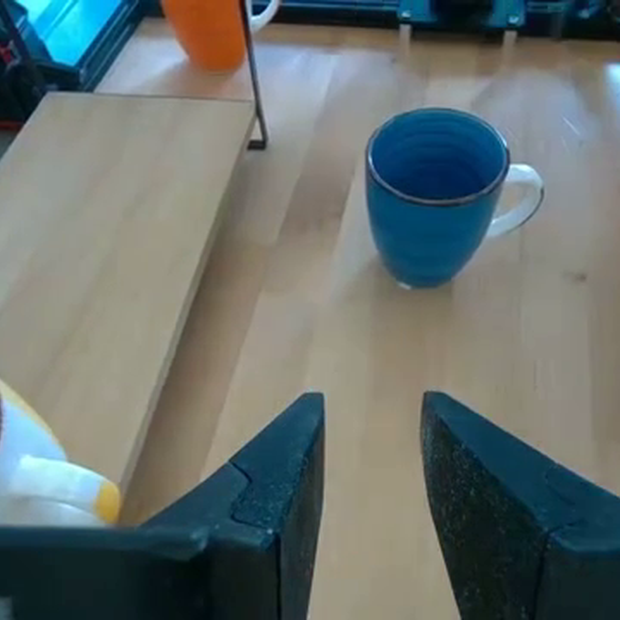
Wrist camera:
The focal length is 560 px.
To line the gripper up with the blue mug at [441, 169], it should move 2.8 inches right and 0.8 inches up.
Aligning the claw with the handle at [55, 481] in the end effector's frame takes 4.6 inches left and 3.3 inches down.
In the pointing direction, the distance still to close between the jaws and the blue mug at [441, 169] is 11.5 inches.
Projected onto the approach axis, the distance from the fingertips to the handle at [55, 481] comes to 3.6 inches.
